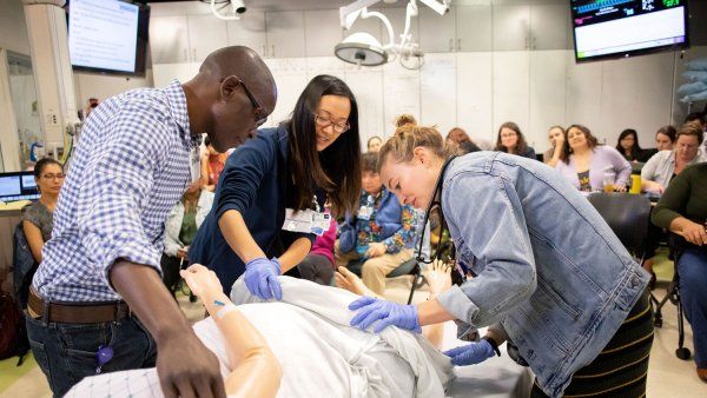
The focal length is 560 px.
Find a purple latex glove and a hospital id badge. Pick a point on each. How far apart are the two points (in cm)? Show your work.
Purple latex glove: at (384, 314), depth ≈ 155.0 cm
Hospital id badge: at (305, 221), depth ≈ 197.5 cm
Difference in the image plane ≈ 35.1 cm
Depth difference = 197.5 - 155.0 = 42.5 cm
Total distance = sqrt(difference in the image plane^2 + depth difference^2) = sqrt(35.1^2 + 42.5^2) = 55.1 cm
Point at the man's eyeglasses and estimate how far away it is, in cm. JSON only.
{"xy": [253, 101], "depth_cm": 129.5}
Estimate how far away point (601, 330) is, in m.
1.41
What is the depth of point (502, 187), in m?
1.32
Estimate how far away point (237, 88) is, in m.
1.27
